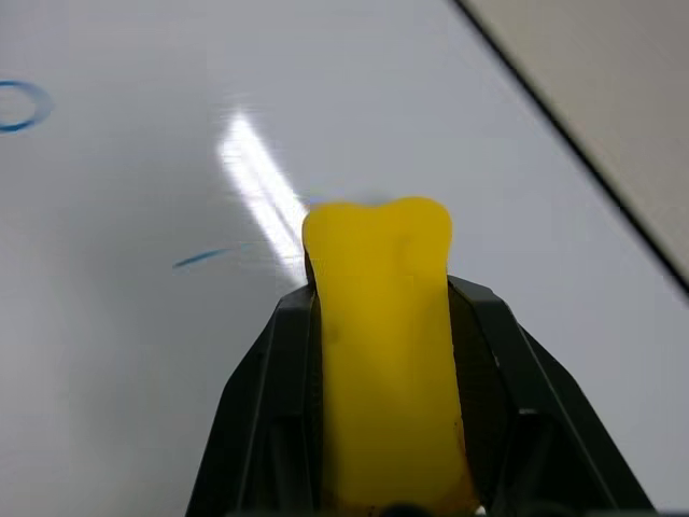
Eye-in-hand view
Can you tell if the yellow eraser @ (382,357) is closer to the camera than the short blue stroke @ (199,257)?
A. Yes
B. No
A. Yes
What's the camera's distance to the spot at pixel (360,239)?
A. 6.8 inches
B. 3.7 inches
B. 3.7 inches
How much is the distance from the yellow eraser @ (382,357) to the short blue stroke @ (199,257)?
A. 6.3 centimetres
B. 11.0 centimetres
A. 6.3 centimetres
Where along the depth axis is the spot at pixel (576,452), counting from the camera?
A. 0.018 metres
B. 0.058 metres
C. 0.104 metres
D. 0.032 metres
B. 0.058 metres
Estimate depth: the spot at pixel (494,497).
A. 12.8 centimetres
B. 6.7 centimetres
B. 6.7 centimetres
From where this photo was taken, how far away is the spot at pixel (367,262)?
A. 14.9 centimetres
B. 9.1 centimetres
B. 9.1 centimetres
